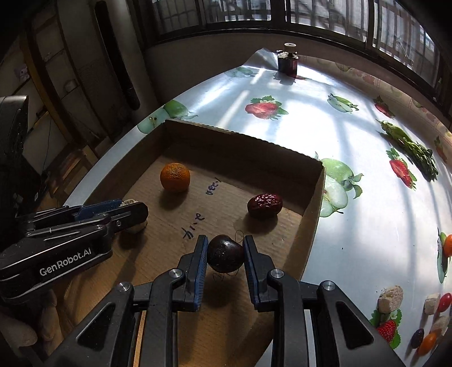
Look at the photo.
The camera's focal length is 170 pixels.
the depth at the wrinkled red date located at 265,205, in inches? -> Close to 6 in.
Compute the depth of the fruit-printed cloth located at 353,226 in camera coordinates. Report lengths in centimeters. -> 14 cm from the camera.
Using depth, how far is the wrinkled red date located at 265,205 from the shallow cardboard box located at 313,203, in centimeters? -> Estimated: 4 cm.
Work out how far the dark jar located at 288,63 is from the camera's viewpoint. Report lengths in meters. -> Depth: 0.34 m.
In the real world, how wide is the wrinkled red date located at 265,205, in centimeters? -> Around 3 cm, I'd say.
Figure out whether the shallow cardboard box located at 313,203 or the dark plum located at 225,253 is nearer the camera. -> It's the dark plum.
